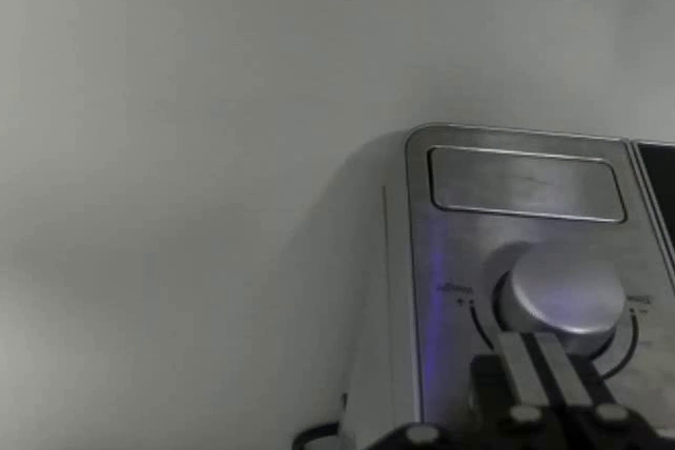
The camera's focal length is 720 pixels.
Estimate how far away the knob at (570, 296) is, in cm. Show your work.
True size ≈ 3.0 cm
Edge pixels: (508, 273), (622, 316)
Size in the image = √((622 − 508)² + (316 − 273)²) = 122 px
Depth = focal length × true size / size in the image = 720 × 3.0 / 122 = 17.7 cm
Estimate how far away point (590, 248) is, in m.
0.206
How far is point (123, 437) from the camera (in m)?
0.426
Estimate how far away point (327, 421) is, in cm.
41.8
